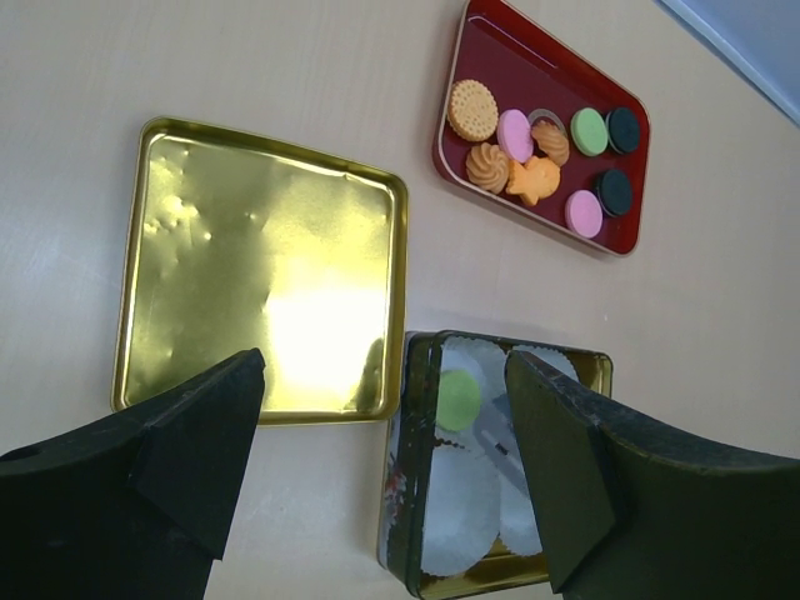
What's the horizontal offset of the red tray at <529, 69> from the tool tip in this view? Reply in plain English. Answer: For the fingers to line up with the red tray at <529, 69>, the hand should shift 4.7 inches to the right.
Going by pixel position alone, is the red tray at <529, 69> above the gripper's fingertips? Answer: Yes.
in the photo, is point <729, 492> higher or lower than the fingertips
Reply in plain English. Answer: In the photo, point <729, 492> appears lower than the fingertips.
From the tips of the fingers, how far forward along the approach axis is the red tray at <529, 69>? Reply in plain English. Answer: Only counting the approach direction, the red tray at <529, 69> is forward of the fingertip plane by 14.0 inches.
